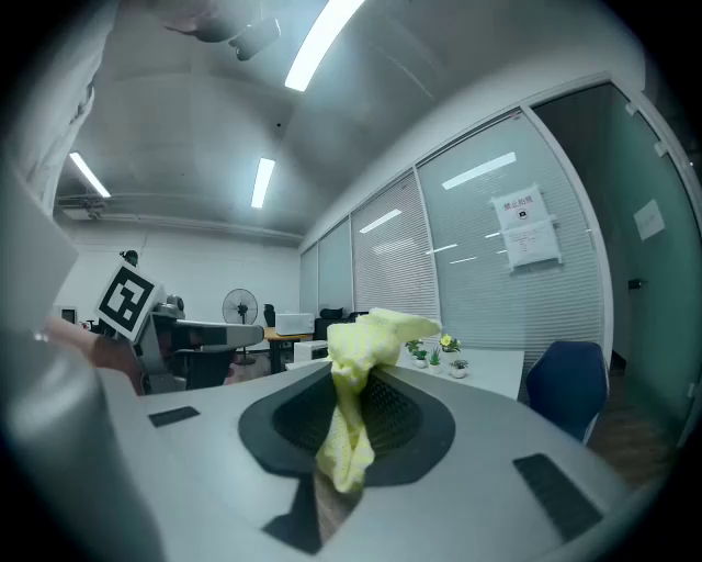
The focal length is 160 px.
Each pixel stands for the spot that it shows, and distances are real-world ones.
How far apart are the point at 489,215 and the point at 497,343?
2.816ft

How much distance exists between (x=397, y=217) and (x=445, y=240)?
24.19 inches

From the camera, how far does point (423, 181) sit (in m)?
1.360

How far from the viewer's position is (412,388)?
6.4 cm

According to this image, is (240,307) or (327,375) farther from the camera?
(240,307)

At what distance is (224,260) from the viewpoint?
3.112 metres

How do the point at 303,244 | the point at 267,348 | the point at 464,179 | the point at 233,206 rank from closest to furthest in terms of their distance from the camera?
the point at 464,179, the point at 233,206, the point at 267,348, the point at 303,244

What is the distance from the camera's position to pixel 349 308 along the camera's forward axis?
217.7 centimetres

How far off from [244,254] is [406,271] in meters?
3.517

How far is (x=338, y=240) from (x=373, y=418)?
262.4 centimetres

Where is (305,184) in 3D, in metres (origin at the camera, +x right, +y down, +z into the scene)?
(-0.768, -1.660, 2.632)

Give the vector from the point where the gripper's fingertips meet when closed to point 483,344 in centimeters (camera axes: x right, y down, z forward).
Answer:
(91.2, 38.5, 79.1)

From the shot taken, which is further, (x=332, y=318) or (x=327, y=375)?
(x=332, y=318)

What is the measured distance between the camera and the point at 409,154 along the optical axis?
148.9 cm

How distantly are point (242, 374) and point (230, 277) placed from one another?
2.109 metres

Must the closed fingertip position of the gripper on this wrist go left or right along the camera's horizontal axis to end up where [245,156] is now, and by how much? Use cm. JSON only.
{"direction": "left", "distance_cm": 155.2}

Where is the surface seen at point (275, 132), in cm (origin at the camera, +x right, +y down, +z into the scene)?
(-99.1, -199.0, 168.9)

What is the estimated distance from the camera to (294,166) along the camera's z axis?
226.2 cm

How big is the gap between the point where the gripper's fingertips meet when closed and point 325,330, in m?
2.028

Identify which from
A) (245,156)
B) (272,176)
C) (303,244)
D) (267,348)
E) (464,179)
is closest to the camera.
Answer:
(464,179)

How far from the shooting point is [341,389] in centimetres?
9.3

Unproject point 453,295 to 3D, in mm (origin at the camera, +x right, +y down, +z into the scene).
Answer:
(781, 123, 1117)

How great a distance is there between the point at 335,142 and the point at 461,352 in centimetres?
281.1

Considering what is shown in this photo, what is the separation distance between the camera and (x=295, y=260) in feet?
13.264

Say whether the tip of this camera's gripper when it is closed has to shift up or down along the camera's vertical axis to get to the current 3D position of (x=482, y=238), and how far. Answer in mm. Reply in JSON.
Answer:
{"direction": "up", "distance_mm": 336}

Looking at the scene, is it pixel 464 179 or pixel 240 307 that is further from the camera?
pixel 240 307

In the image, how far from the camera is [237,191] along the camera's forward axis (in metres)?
2.454
